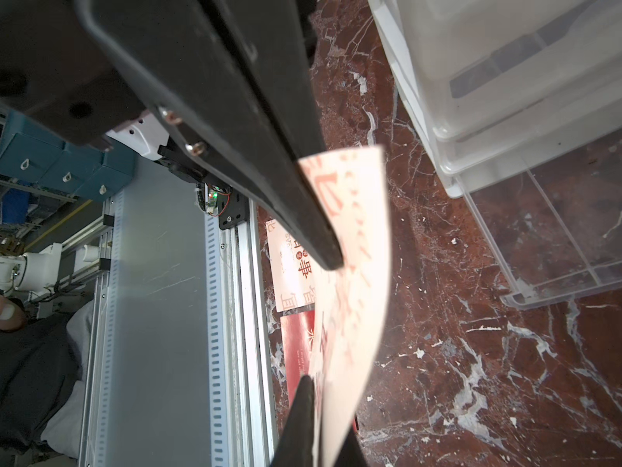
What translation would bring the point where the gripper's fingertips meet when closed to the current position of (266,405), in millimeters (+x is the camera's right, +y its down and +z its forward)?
(-68, 187, 295)

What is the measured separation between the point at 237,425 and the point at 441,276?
1.211ft

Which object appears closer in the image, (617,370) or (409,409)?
(617,370)

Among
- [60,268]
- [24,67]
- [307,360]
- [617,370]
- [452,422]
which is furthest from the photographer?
[60,268]

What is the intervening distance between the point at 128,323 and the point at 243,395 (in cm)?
38.6

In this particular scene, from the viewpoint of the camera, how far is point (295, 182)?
2.77 inches

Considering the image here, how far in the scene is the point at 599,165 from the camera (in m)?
0.25

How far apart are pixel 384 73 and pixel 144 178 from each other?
2.115 feet

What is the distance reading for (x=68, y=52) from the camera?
0.07 meters

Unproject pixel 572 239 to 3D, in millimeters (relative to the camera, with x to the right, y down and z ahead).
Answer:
(256, 5, 252)

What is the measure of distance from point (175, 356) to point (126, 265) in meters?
0.30

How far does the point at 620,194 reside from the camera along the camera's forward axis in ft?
0.79

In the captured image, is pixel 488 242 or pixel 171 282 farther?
pixel 171 282

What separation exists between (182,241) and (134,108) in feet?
1.68

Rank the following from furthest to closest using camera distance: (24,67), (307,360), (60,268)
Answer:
(60,268) > (307,360) > (24,67)

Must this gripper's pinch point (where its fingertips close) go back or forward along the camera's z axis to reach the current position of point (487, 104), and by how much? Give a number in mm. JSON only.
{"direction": "forward", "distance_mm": 88}

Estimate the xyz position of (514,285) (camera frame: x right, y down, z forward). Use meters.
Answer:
(0.211, 0.050, 0.268)

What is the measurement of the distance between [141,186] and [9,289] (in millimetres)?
560

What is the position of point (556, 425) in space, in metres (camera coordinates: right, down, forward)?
(0.224, 0.163, 0.235)

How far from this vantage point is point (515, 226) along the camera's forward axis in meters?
0.28

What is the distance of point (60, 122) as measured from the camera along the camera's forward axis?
3.52 inches

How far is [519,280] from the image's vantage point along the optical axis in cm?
26.7

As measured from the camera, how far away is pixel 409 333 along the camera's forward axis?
31.1 cm

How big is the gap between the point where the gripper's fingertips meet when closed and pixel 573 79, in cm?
23.0

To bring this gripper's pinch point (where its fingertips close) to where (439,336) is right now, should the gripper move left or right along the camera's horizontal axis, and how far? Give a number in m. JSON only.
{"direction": "right", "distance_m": 0.144}

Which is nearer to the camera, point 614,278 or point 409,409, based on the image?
point 614,278

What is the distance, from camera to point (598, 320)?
233mm
